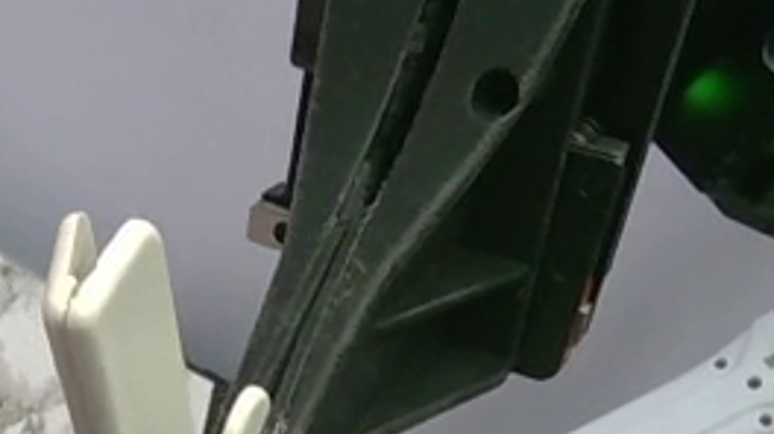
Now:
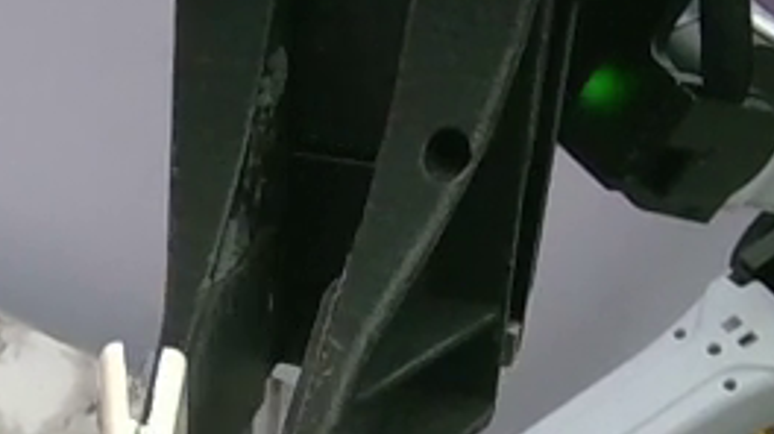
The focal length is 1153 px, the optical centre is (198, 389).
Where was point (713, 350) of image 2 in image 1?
[753, 384]
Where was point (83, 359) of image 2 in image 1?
hidden
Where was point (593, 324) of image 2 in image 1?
[606, 334]
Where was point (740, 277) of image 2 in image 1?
out of view
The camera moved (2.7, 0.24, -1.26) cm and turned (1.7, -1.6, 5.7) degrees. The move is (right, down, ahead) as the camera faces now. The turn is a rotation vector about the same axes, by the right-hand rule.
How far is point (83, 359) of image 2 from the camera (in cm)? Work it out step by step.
Same point in image 1: hidden, so can't triangulate
Depth ≈ 79.6 cm
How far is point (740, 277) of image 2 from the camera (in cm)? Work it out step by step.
Same point in image 1: out of view, so can't triangulate
Depth ≈ 53.3 cm
